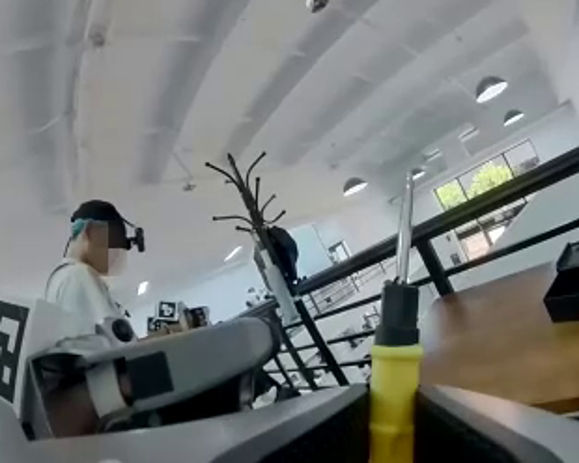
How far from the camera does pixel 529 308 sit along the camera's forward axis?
460 mm

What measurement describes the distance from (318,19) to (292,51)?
54.1 cm

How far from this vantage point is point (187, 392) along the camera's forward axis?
0.442ft

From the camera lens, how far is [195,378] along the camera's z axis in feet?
0.453

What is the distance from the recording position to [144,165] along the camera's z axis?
454.0 centimetres

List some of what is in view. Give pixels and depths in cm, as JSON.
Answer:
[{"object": "screwdriver", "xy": [391, 415], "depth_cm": 9.0}]

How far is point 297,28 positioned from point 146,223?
4.090m

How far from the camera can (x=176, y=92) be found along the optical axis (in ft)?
11.540

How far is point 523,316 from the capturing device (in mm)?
450

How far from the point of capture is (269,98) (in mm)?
4221

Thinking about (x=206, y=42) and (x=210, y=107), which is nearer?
(x=206, y=42)

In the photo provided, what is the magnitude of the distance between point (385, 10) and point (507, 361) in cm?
413.1

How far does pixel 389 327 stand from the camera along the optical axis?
0.321ft

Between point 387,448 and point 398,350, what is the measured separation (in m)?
0.041

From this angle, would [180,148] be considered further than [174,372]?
Yes

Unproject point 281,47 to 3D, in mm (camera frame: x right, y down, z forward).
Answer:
(-241, -2311, 3418)

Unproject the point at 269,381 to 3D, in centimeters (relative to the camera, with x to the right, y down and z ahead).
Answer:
(-19.7, 108.6, 199.8)

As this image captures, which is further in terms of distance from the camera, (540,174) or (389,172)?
(389,172)
